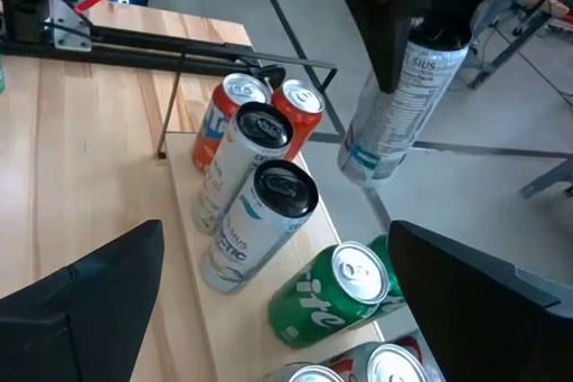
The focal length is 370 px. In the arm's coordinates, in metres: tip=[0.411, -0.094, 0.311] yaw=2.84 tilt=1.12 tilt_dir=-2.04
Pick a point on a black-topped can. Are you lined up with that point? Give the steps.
Black-topped can: at (274, 202)
Where the gripper would land if lowered straight down: below the picture
Error right in the picture ~ 0.044 m
Error up in the picture ~ 0.106 m
Picture right, in the arm's axes = (cos(yaw), sin(yaw)) = (cos(2.84), sin(2.84)) = (-0.955, 0.297)
Picture up, in the arm's axes = (-sin(yaw), cos(yaw)) = (-0.297, -0.955)
Move = error right * picture right + error up * picture up = 0.044 * (-0.955, 0.297) + 0.106 * (-0.297, -0.955) = (-0.074, -0.088) m
Target = tip + move = (0.411, -0.094) + (-0.074, -0.088) = (0.337, -0.182) m
Distance to move = sqrt((-0.074)**2 + (-0.088)**2) = 0.115 m
Lined up (within 0.02 m)? 0.115 >= 0.02, so no
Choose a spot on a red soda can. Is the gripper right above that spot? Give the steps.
Red soda can: at (240, 90)
Where the gripper would land if lowered straight down: below the picture
Error right in the picture ~ 0.021 m
Error up in the picture ~ 0.268 m
Picture right, in the arm's axes = (cos(yaw), sin(yaw)) = (cos(2.84), sin(2.84)) = (-0.955, 0.297)
Picture up, in the arm's axes = (-sin(yaw), cos(yaw)) = (-0.297, -0.955)
Move = error right * picture right + error up * picture up = 0.021 * (-0.955, 0.297) + 0.268 * (-0.297, -0.955) = (-0.100, -0.250) m
Target = tip + move = (0.411, -0.094) + (-0.100, -0.250) = (0.311, -0.344) m
Distance to move = sqrt((-0.100)**2 + (-0.250)**2) = 0.269 m
Lined up (within 0.02 m)? 0.269 >= 0.02, so no
